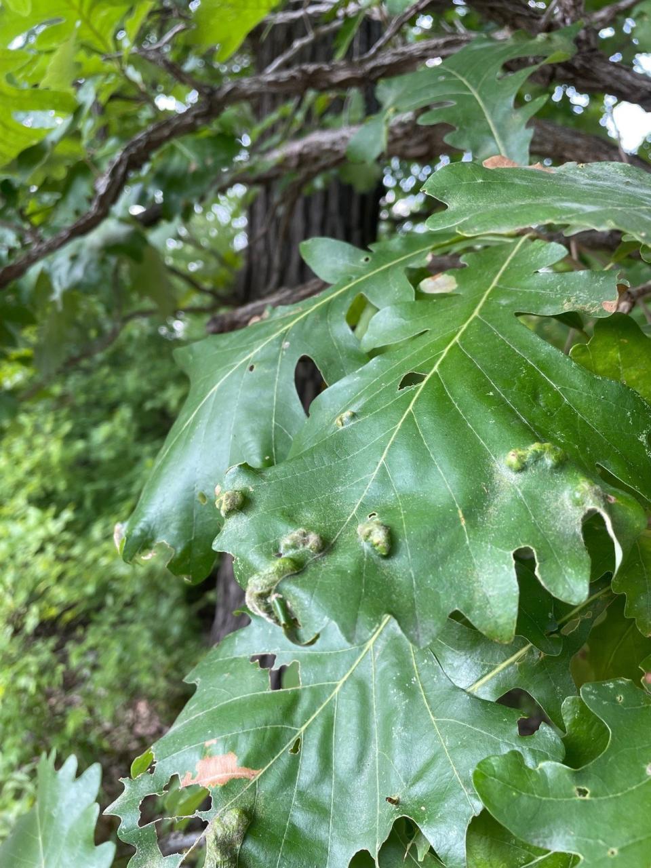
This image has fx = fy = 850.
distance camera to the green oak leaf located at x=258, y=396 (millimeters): 251
